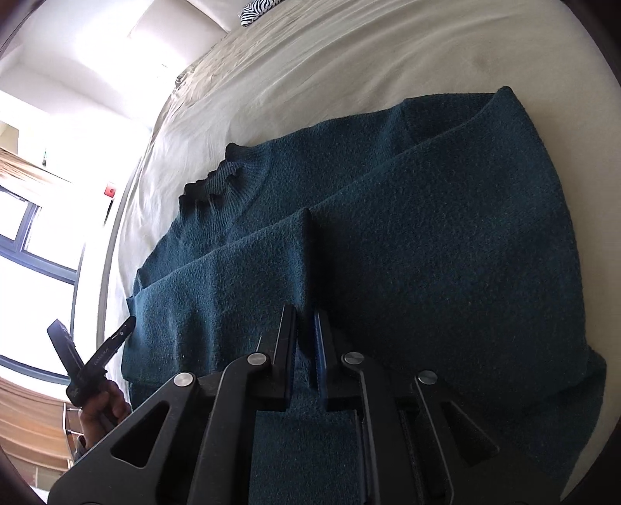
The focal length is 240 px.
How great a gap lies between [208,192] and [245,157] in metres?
0.065

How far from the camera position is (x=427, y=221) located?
0.110 metres

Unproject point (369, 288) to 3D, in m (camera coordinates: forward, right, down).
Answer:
(0.121, 0.031, 0.020)

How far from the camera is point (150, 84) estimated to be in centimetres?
123.5

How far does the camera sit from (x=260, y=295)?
0.156 meters

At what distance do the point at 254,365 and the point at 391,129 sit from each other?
0.154 metres

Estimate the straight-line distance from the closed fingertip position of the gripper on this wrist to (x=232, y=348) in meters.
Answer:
0.075

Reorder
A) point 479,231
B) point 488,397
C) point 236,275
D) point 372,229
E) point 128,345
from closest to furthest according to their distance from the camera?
point 488,397 < point 479,231 < point 372,229 < point 236,275 < point 128,345

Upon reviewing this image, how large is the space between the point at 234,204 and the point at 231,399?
7.48 inches

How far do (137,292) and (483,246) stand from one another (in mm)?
408

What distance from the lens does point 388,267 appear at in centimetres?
11.8

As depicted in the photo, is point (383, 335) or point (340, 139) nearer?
point (383, 335)

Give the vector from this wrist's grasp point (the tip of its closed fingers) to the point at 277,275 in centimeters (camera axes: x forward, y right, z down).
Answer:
(2.1, -2.2, -2.0)

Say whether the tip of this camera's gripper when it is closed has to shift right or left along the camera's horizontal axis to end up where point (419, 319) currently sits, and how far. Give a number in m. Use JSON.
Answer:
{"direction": "right", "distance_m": 0.050}

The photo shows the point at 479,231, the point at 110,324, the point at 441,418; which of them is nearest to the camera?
the point at 441,418

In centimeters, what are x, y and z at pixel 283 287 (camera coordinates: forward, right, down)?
(14.6, -1.6, 2.3)

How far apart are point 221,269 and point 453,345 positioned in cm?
16.4

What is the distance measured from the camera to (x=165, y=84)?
4.217 feet

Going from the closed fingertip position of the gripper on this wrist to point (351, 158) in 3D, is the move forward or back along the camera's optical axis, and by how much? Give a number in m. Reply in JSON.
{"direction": "forward", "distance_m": 0.028}

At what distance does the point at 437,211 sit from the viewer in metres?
0.108

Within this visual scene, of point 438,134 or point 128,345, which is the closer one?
point 438,134

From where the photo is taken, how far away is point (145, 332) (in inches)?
9.69

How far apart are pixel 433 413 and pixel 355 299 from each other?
78 mm

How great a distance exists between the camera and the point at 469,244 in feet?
0.309

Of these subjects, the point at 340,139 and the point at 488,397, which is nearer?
the point at 488,397

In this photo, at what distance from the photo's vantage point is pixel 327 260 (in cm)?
14.1

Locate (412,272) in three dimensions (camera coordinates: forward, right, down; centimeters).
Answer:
(10.9, 5.0, 1.1)
